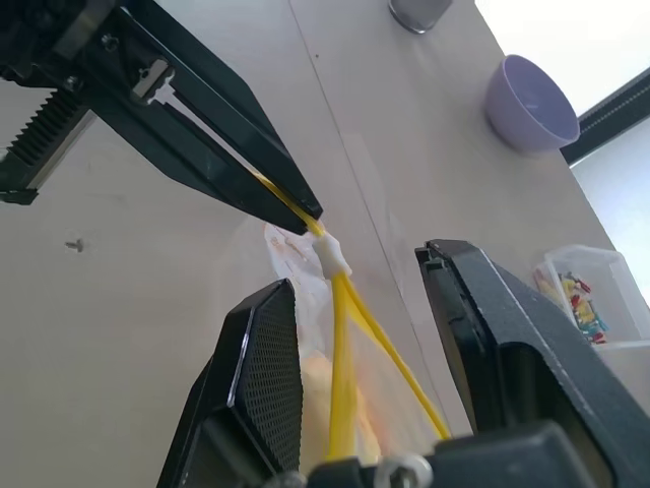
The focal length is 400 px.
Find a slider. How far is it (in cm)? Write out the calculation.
Pixel: (330, 253)
Edge pixels: (320, 236), (337, 273)
Apparent size = √((337 - 320)² + (273 - 236)²) = 41 px
Actual size ≈ 1.2 cm
Distance = focal length · actual size / apparent size = 400 · 1.2 / 41 = 11.7 cm
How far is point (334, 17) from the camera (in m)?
0.45
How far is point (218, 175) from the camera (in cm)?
11.6
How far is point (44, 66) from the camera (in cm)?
10.5
